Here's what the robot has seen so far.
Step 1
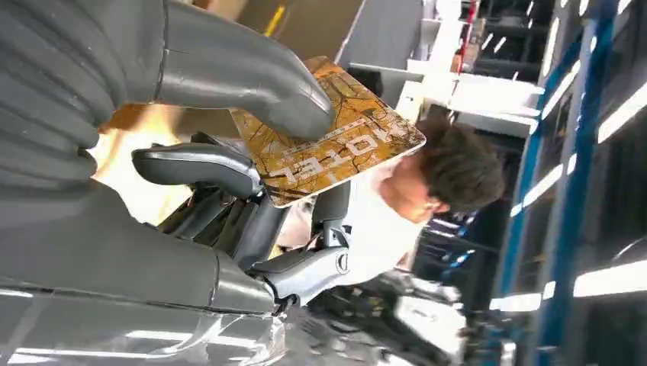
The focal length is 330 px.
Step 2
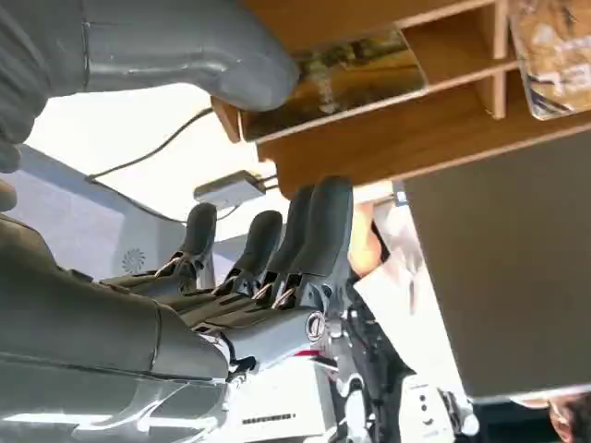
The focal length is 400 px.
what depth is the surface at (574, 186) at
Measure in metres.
about 0.26 meters
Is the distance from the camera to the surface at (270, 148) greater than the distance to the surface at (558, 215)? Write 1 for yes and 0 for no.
0
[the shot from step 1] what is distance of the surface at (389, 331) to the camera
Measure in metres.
about 2.00 meters
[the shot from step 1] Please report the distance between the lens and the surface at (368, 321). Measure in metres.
about 2.05 meters
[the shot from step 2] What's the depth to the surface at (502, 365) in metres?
about 0.22 meters
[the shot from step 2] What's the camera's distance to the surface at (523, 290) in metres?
about 0.24 meters
